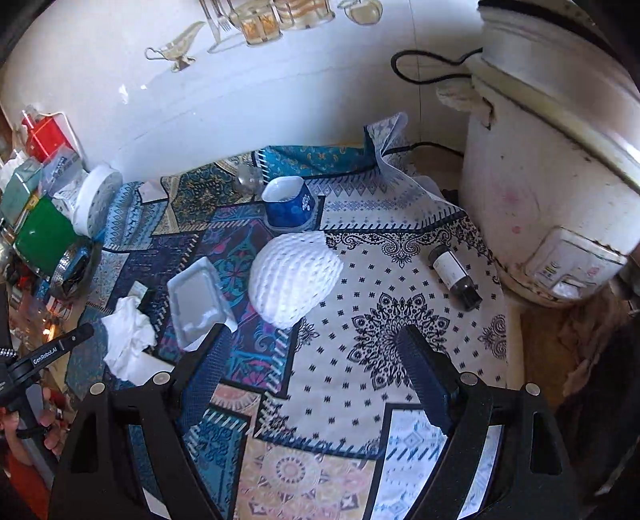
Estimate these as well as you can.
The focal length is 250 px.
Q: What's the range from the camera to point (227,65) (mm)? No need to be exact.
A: 252
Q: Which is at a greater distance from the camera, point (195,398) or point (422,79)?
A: point (422,79)
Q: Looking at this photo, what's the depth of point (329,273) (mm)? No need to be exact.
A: 226
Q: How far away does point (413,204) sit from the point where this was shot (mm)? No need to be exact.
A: 279
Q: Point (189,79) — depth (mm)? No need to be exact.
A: 269
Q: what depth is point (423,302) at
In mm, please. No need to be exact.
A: 235
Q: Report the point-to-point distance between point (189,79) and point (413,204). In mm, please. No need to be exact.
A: 388
